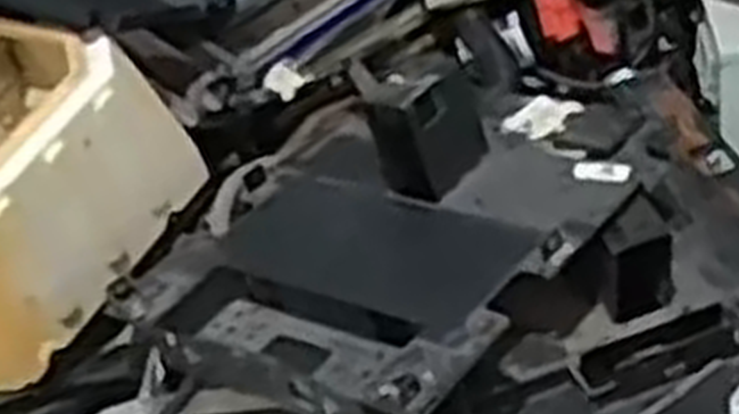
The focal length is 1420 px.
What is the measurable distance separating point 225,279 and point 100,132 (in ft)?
0.756

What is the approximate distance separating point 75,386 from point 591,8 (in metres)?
0.765

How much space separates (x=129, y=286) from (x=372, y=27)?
53.8cm

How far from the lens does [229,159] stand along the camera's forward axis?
1.754 meters

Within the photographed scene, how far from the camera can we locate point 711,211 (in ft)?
4.792

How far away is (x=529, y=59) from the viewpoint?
1.748m

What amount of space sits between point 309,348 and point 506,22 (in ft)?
1.949

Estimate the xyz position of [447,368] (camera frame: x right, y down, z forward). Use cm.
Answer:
(6.7, 13.8, 120.6)

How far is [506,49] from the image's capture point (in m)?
1.755

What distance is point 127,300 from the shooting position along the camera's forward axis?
56.15 inches

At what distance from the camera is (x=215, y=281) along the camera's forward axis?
4.727 feet

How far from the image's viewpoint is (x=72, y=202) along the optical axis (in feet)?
5.040

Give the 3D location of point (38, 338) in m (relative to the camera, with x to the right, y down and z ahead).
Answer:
(-0.350, 0.140, 1.539)

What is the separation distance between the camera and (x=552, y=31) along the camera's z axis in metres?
1.751

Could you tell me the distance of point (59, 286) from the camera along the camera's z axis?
5.078 feet

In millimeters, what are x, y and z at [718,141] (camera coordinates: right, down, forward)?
(393, -74, 1571)

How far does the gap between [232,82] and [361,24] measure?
18.3 cm

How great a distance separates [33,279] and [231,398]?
0.899 ft
